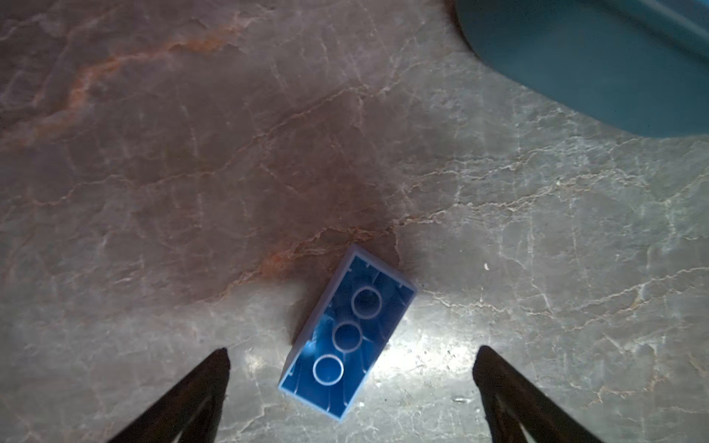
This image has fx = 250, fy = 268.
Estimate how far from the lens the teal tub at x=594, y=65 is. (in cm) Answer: Approximately 8.5 cm
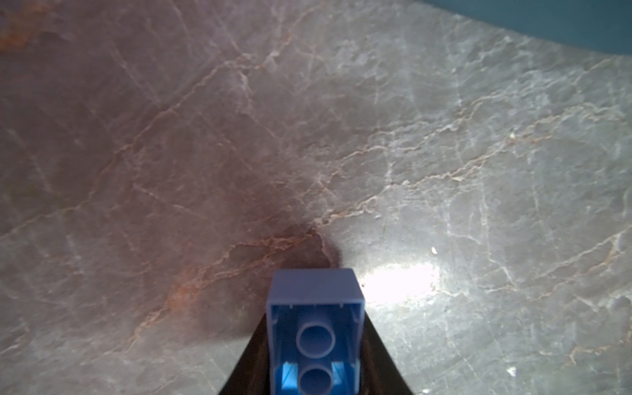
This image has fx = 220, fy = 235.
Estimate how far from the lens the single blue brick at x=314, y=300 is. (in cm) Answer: Approximately 7.2 cm
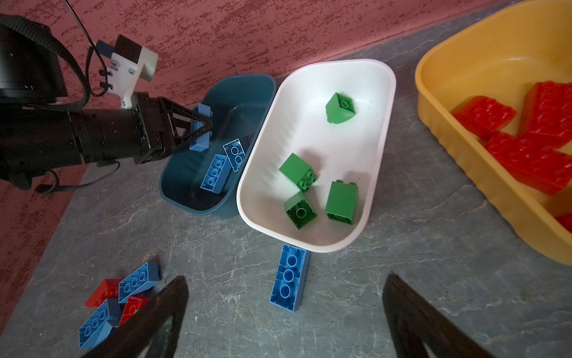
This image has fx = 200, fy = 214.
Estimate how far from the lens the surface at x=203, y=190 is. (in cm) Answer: Approximately 37.8 cm
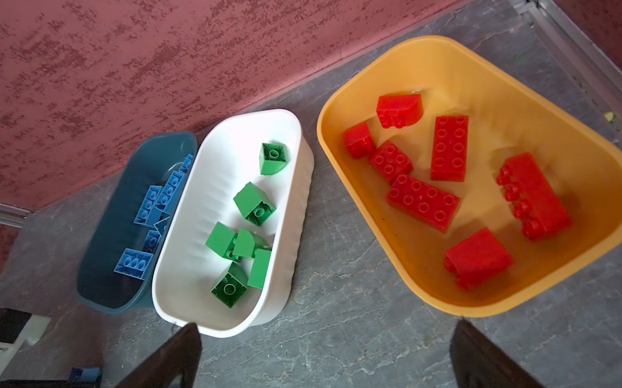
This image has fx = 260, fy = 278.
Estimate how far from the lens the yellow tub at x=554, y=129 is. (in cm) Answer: Approximately 19.1 cm
